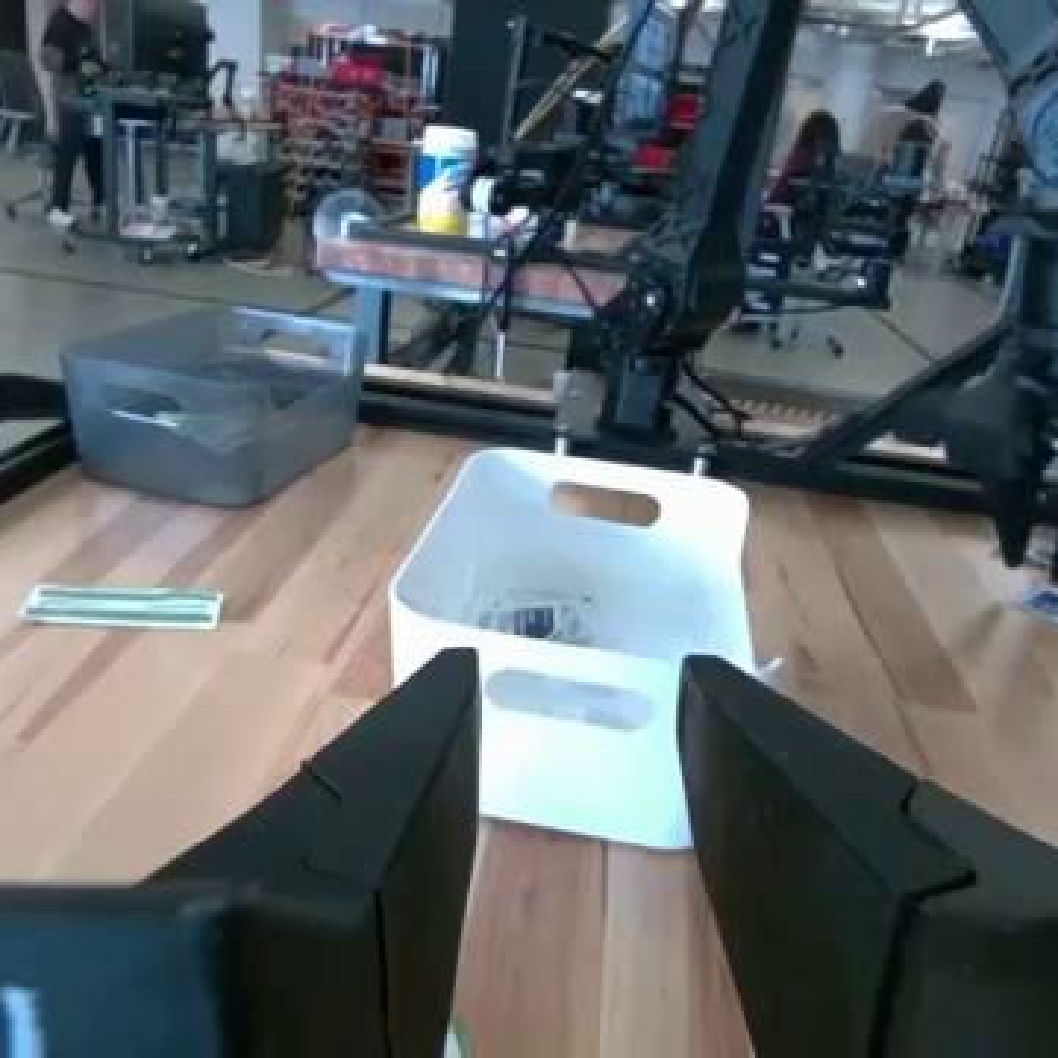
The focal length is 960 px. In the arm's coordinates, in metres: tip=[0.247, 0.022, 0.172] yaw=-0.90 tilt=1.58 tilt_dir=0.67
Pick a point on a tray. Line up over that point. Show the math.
Tray: pixel (565, 601)
Spot straight below the gripper: below the image
Error right in the image ≈ 0.032 m
Error up in the image ≈ 0.368 m
Image right, in the arm's axes = (cos(yaw), sin(yaw)) = (cos(-0.90), sin(-0.90)) = (0.622, -0.783)
Image up, in the arm's axes = (-sin(yaw), cos(yaw)) = (0.783, 0.622)
Move = error right · image right + error up · image up = 0.032 · (0.622, -0.783) + 0.368 · (0.783, 0.622) = (0.308, 0.204) m
Target = tip + move = (0.247, 0.022) + (0.308, 0.204) = (0.555, 0.226) m
Length of the move = √(0.308² + 0.204²) = 0.369 m
Already lined up (within 0.02 m)? 0.369 ≥ 0.02, so no
